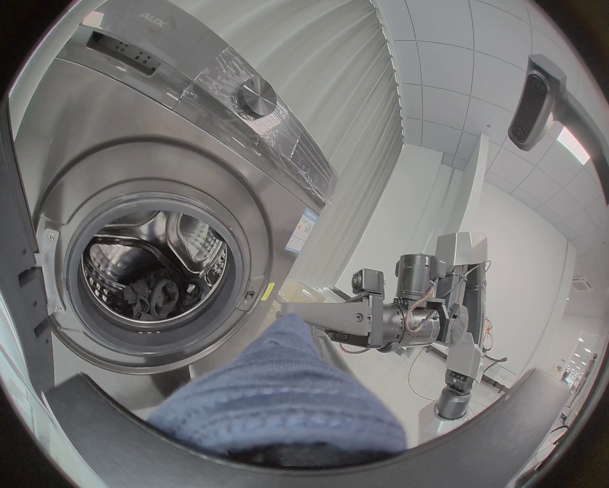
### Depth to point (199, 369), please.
32.9 centimeters

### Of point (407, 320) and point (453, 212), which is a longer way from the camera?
point (453, 212)

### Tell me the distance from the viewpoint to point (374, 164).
183.9 centimeters

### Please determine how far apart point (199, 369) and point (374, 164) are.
231.9 centimeters

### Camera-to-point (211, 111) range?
15.4 centimeters

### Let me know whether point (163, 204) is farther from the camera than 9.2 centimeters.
yes

